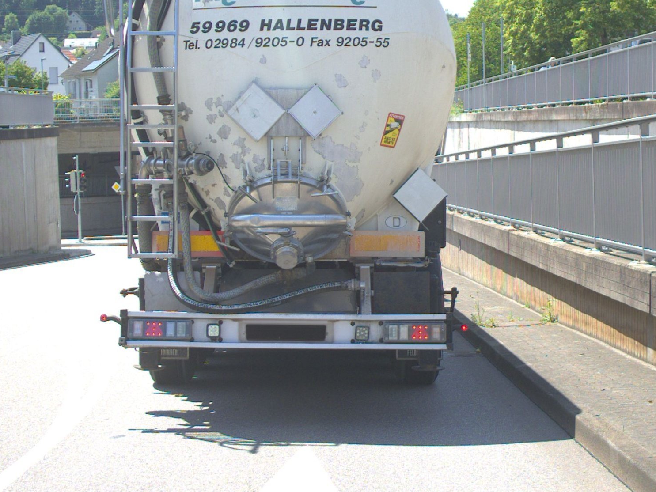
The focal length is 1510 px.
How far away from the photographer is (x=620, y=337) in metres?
14.9

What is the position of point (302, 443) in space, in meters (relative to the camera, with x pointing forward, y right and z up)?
(10.07, -0.17, -1.31)

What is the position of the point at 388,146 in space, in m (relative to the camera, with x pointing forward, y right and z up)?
(10.68, 0.43, 0.69)

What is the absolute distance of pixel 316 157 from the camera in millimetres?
10427

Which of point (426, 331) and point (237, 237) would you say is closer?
point (426, 331)

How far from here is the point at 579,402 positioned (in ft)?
36.0

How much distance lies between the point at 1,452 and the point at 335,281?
2.89m

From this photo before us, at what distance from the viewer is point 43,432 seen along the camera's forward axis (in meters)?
10.4

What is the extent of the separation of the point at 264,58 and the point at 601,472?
368cm

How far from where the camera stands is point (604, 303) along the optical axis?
1576cm

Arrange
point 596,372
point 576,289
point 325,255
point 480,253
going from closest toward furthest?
1. point 325,255
2. point 596,372
3. point 576,289
4. point 480,253

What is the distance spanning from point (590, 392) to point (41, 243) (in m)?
39.9

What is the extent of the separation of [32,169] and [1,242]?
16.1ft

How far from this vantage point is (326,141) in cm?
1044

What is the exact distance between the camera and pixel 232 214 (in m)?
10.8

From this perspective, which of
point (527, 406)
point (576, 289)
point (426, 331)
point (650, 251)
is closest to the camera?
point (426, 331)

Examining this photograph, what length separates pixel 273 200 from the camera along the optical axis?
34.3ft

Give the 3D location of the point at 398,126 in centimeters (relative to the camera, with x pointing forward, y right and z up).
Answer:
(1072, 50, 84)

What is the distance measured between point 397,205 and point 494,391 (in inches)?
100

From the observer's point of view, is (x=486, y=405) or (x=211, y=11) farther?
(x=486, y=405)

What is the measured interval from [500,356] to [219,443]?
6088 millimetres

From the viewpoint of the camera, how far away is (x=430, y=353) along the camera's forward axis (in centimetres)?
1048

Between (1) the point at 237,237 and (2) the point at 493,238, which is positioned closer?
(1) the point at 237,237
